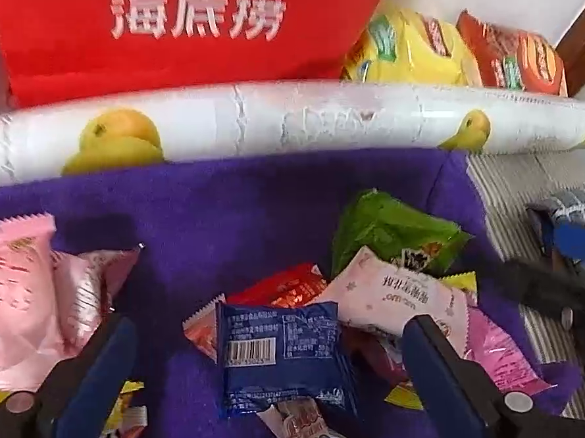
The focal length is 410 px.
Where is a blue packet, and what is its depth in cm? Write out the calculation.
Location: (274, 353)
Edge pixels: (217, 360), (344, 354)
Size in the image = √((344 − 217)² + (360 − 354)²) = 127 px
Physical size ≈ 5.5 cm
Depth = focal length × physical size ÷ size in the image = 410 × 5.5 ÷ 127 = 17.8 cm
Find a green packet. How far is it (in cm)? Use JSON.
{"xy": [416, 241], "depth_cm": 20.7}
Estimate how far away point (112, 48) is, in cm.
20.2
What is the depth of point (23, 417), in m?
0.062
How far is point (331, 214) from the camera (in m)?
0.256
